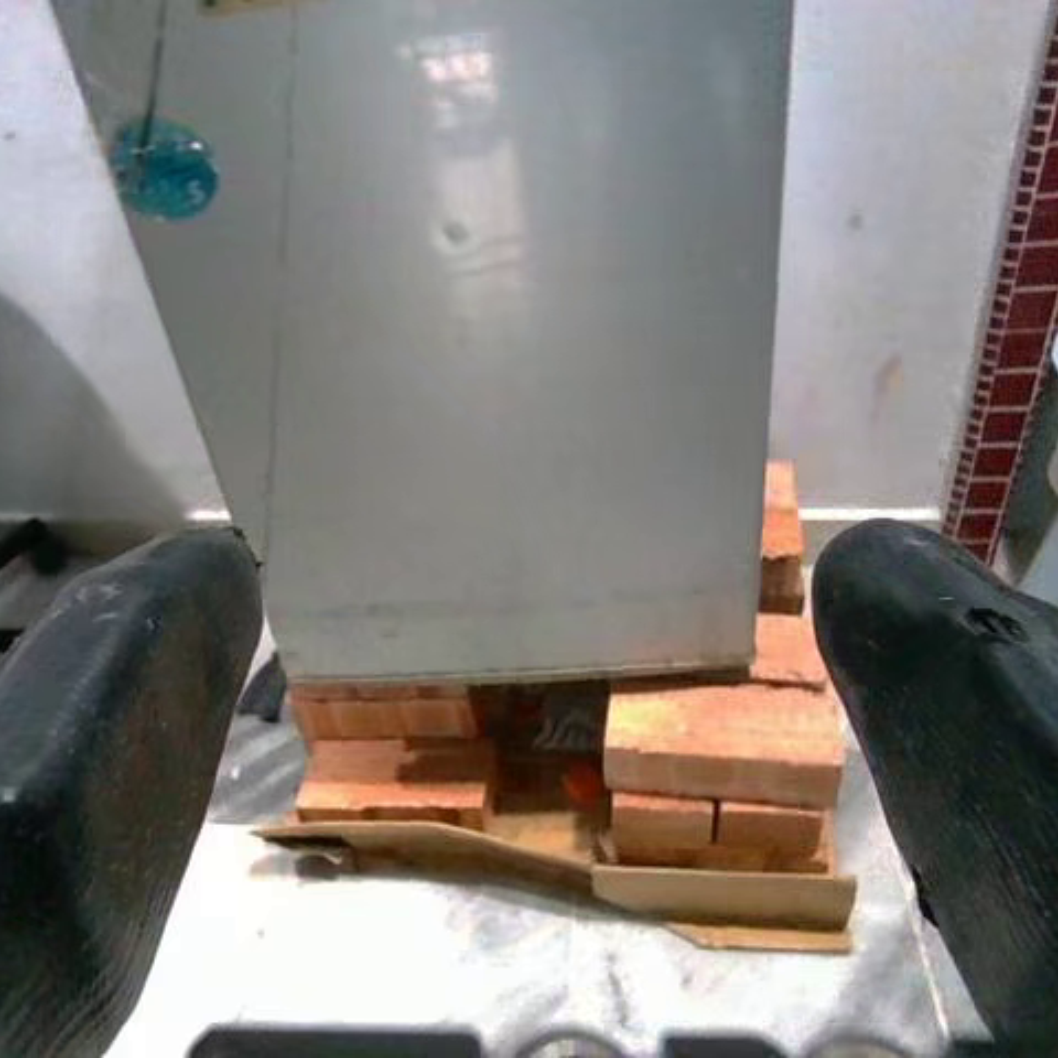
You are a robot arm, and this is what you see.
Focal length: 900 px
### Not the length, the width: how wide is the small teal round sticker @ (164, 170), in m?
~0.073 m

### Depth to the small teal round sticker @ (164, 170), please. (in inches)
~24.3 in

